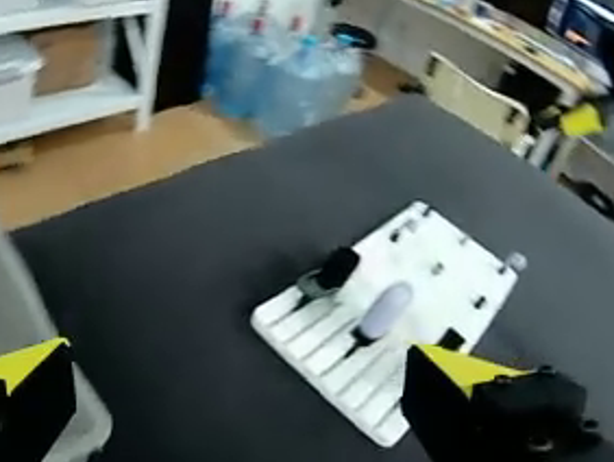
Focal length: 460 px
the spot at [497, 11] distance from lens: 2375 millimeters
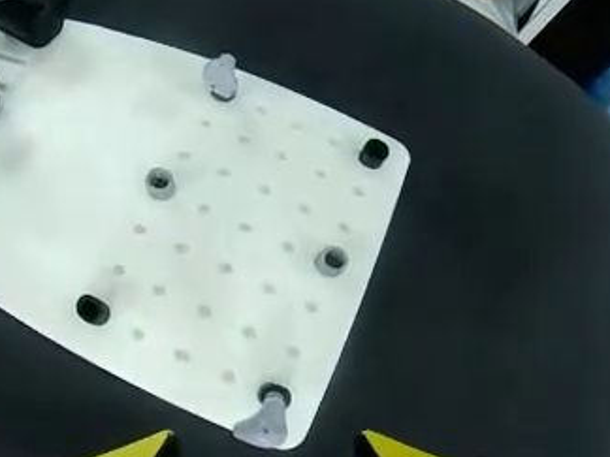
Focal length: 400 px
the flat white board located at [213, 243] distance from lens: 164 millimeters
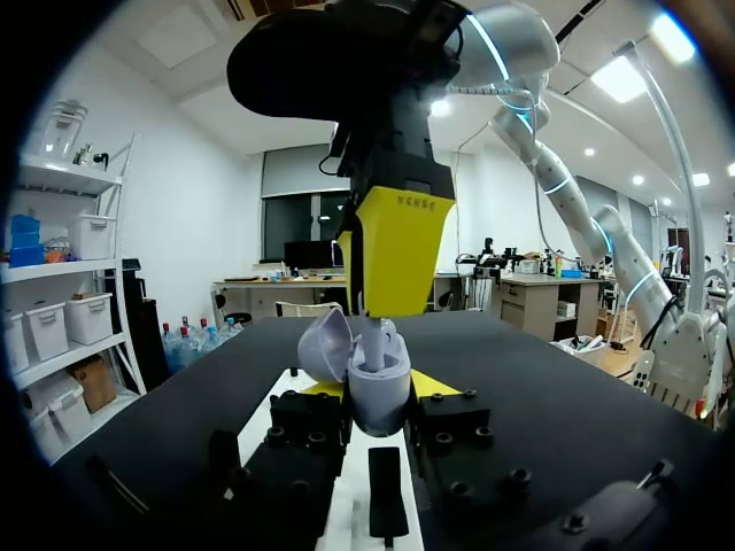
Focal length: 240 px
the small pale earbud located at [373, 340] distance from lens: 86 millimeters
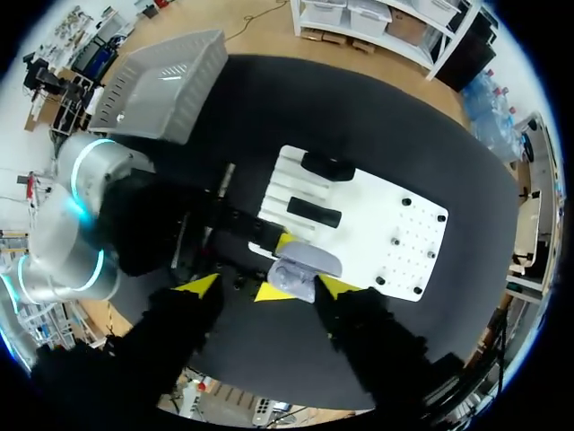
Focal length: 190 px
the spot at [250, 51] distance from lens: 1112 millimeters
